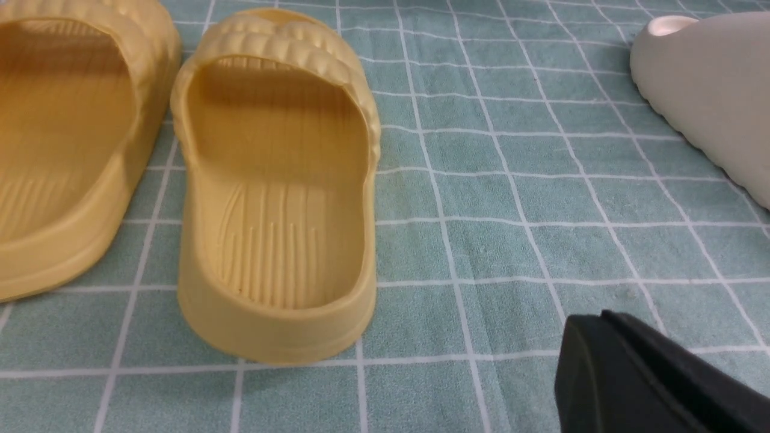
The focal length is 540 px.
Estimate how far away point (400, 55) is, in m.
0.402
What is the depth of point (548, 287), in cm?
26.5
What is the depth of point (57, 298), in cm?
22.9
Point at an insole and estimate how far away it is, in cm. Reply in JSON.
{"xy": [279, 131], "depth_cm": 30.0}
